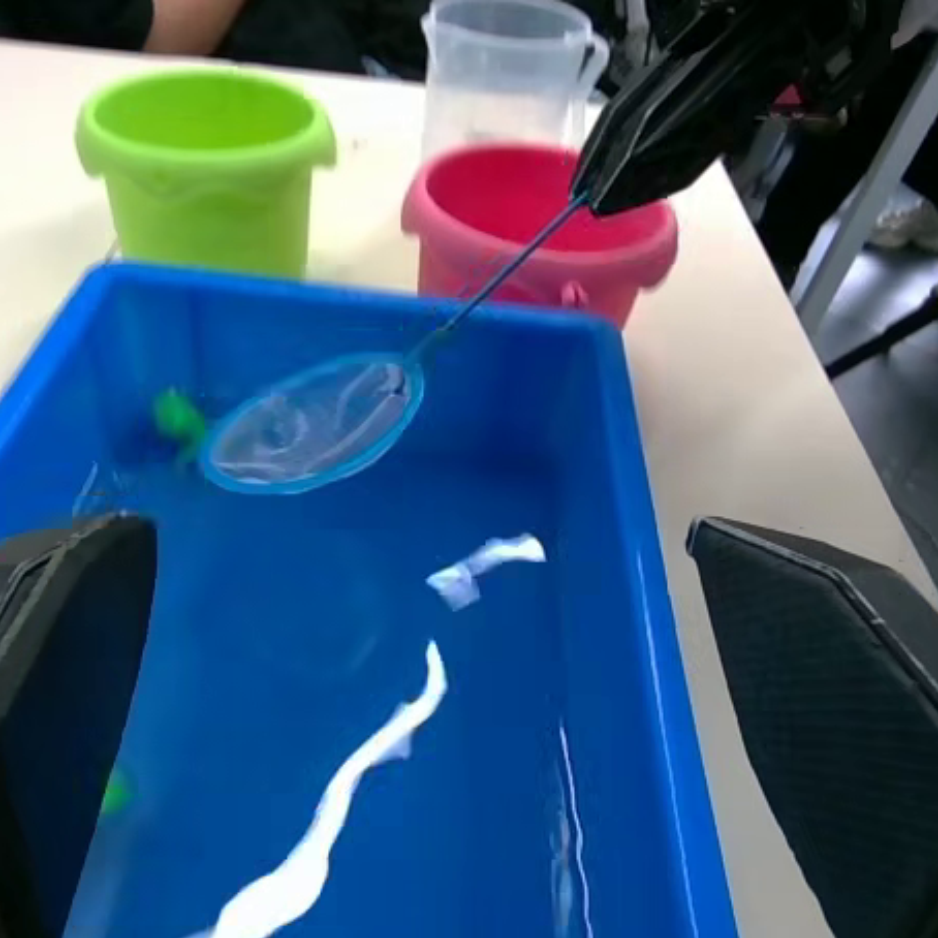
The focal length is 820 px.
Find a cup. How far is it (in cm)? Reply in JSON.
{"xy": [515, 67], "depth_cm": 41.6}
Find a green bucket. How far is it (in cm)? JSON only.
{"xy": [240, 174], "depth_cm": 36.8}
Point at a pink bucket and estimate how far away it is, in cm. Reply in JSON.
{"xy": [478, 201], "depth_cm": 41.3}
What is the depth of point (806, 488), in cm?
35.6
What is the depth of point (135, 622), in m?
0.091
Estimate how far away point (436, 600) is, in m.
0.275
